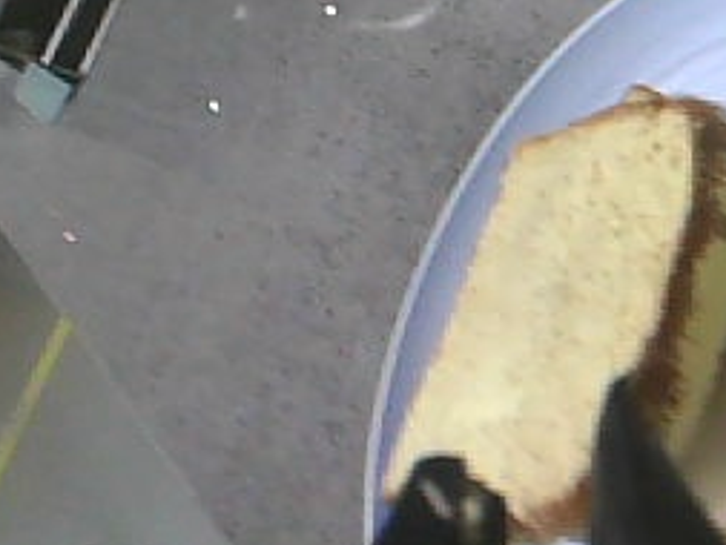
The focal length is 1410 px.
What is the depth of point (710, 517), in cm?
9.7
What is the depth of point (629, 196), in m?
0.309
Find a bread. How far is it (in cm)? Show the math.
Pixel: (609, 271)
Edges: (513, 518), (681, 100)
Apparent size = √((681 − 513)² + (518 − 100)²) = 450 px
True size ≈ 9.7 cm
Depth = focal length × true size ÷ apparent size = 1410 × 9.7 ÷ 450 = 30.4 cm
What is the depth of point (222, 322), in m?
0.646
